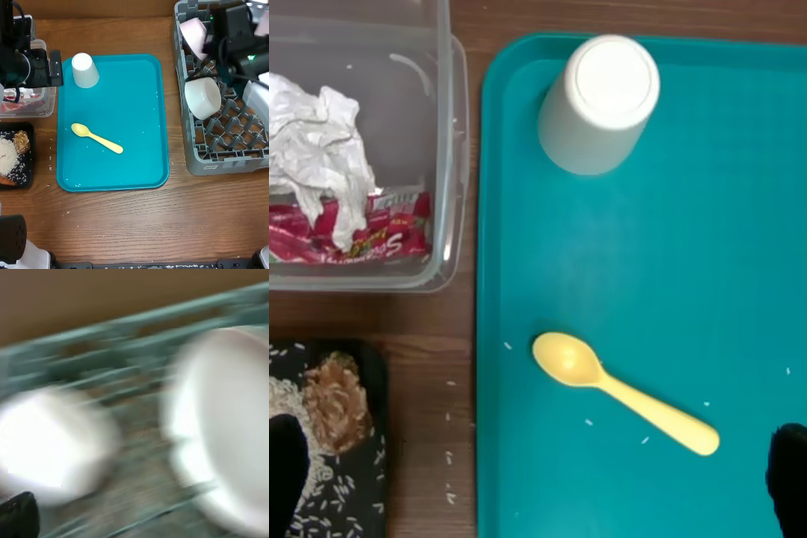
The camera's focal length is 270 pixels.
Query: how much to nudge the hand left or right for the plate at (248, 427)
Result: Right by 84mm
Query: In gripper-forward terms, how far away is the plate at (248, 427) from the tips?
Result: Approx. 165mm
